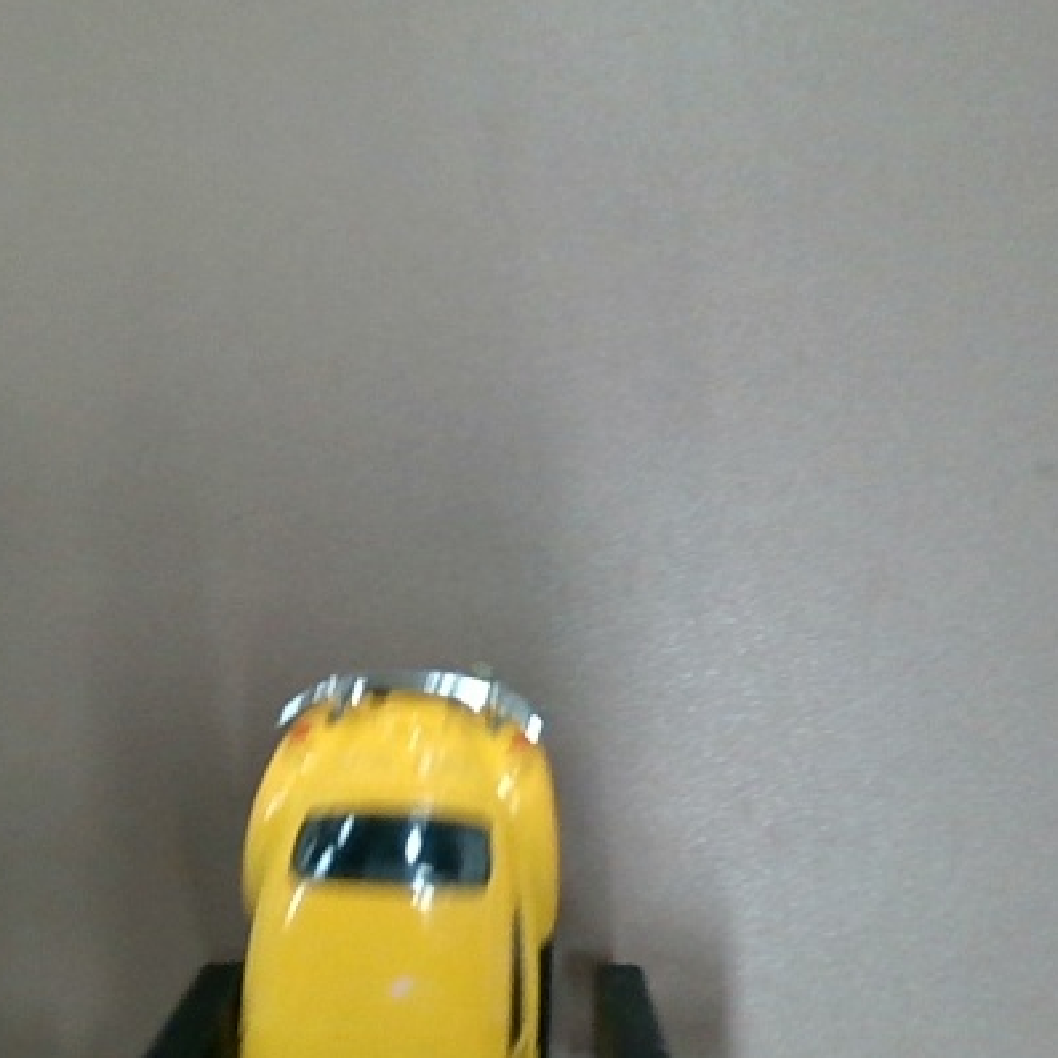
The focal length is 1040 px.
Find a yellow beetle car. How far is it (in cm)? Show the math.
Position in the image: (403, 832)
Endpoints: (245, 958), (546, 969)
Apparent size = √((546 − 245)² + (969 − 958)²) = 301 px
True size ≈ 3.7 cm
Depth = focal length × true size ÷ apparent size = 1040 × 3.7 ÷ 301 = 12.8 cm
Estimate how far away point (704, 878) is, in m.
0.164
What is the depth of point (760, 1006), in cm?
16.3
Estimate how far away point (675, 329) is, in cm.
17.1
